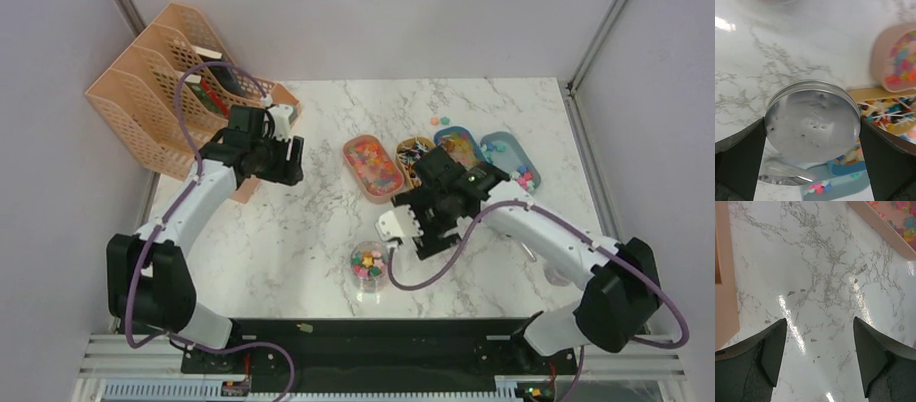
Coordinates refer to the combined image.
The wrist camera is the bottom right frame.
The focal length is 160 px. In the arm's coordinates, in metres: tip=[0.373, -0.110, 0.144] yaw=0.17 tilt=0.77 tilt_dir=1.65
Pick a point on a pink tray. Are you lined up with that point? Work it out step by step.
Pink tray: pixel (890, 238)
Going straight down, the gripper lands at: (813, 304)
Gap right in the picture ≈ 0.121 m
Gap up in the picture ≈ 0.104 m
Picture right, in the arm's axes = (cos(yaw), sin(yaw)) = (cos(0.17), sin(0.17)) = (0.986, 0.169)
Picture up, in the arm's axes = (-sin(yaw), cos(yaw)) = (-0.169, 0.986)
Move = gap right · picture right + gap up · picture up = 0.121 · (0.986, 0.169) + 0.104 · (-0.169, 0.986) = (0.102, 0.123) m
Goal = tip + move = (0.373, -0.110) + (0.102, 0.123) = (0.475, 0.013) m
Length of the move = √(0.102² + 0.123²) = 0.160 m
Lined up (within 0.02 m)? 0.160 ≥ 0.02, so no
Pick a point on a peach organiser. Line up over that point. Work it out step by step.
Peach organiser: pixel (722, 284)
Going straight down, the gripper lands at: (813, 304)
Gap right in the picture ≈ -0.123 m
Gap up in the picture ≈ 0.033 m
Picture right, in the arm's axes = (cos(yaw), sin(yaw)) = (cos(0.17), sin(0.17)) = (0.986, 0.169)
Picture up, in the arm's axes = (-sin(yaw), cos(yaw)) = (-0.169, 0.986)
Move = gap right · picture right + gap up · picture up = -0.123 · (0.986, 0.169) + 0.033 · (-0.169, 0.986) = (-0.127, 0.012) m
Goal = tip + move = (0.373, -0.110) + (-0.127, 0.012) = (0.246, -0.098) m
Length of the move = √((-0.127)² + 0.012²) = 0.128 m
Lined up already (within 0.02 m)? 0.128 ≥ 0.02, so no
